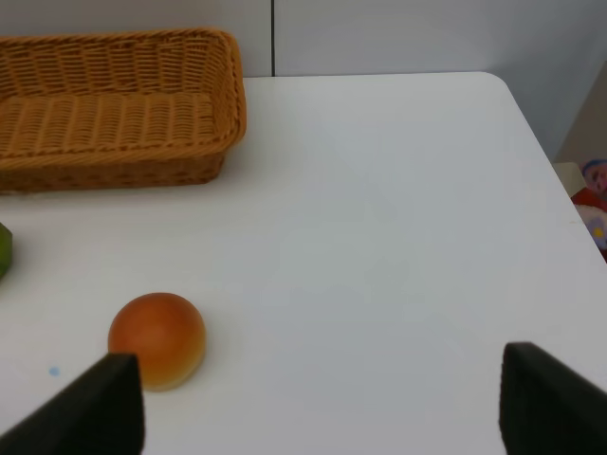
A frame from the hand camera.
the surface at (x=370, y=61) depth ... 0.666m.
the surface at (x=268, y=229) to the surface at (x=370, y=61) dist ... 0.273m.
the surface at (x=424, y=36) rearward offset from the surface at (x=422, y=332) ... 0.214m.
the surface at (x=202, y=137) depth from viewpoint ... 0.576m.
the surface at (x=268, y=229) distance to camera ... 0.505m.
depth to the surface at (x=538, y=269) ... 0.479m.
